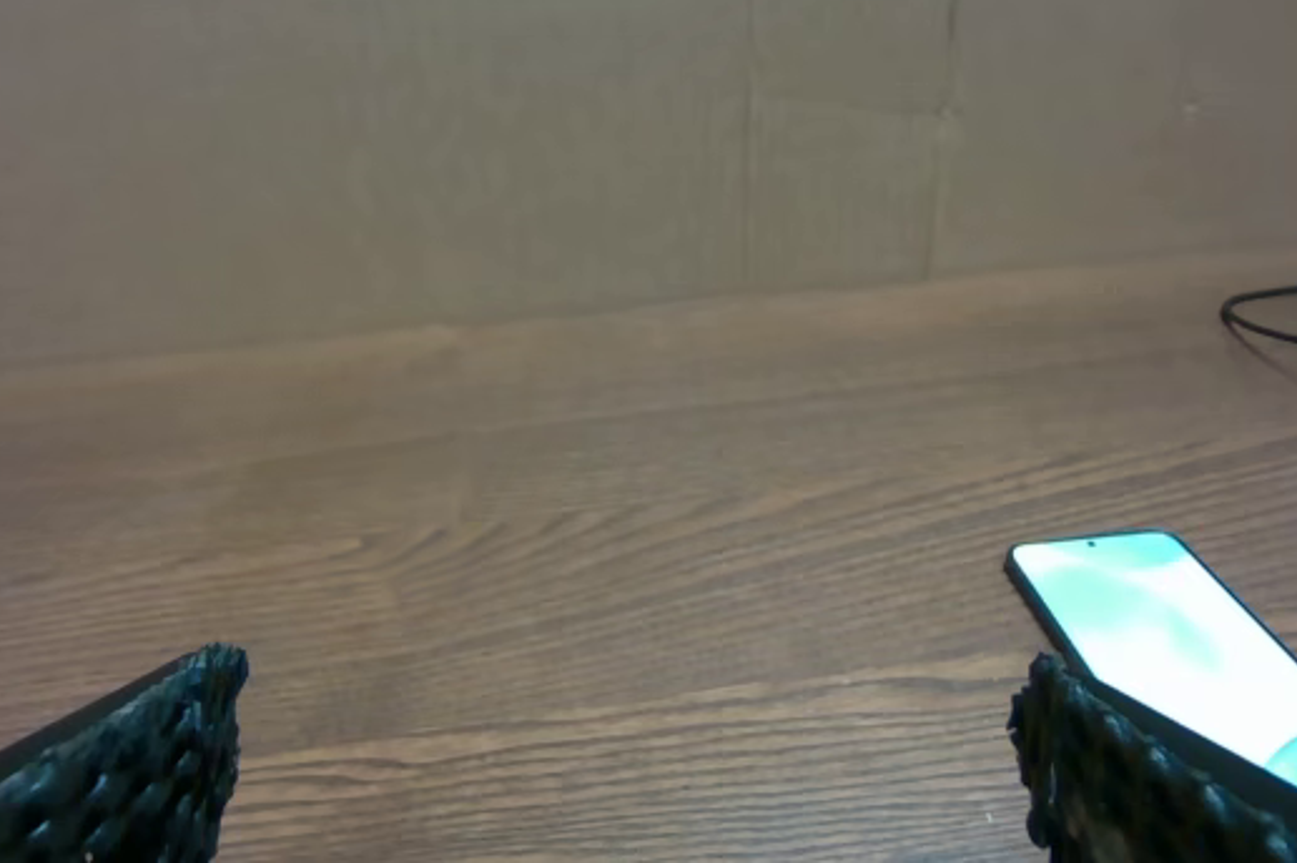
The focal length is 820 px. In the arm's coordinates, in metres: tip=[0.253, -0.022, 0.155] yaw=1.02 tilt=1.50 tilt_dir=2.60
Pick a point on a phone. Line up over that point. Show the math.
Phone: pixel (1147, 620)
Where the gripper would land: below the image
Offset right in the image ≈ 0.186 m
Offset up in the image ≈ 0.165 m
Image right, in the arm's axes = (cos(yaw), sin(yaw)) = (cos(1.02), sin(1.02)) = (0.523, 0.852)
Image up, in the arm's axes = (-sin(yaw), cos(yaw)) = (-0.852, 0.523)
Move = offset right × image right + offset up × image up = 0.186 × (0.523, 0.852) + 0.165 × (-0.852, 0.523) = (-0.043, 0.245) m
Goal = tip + move = (0.253, -0.022) + (-0.043, 0.245) = (0.210, 0.223) m
Length of the move = √((-0.043)² + 0.245²) = 0.249 m
Lined up to begin with (within 0.02 m)? 0.249 ≥ 0.02, so no
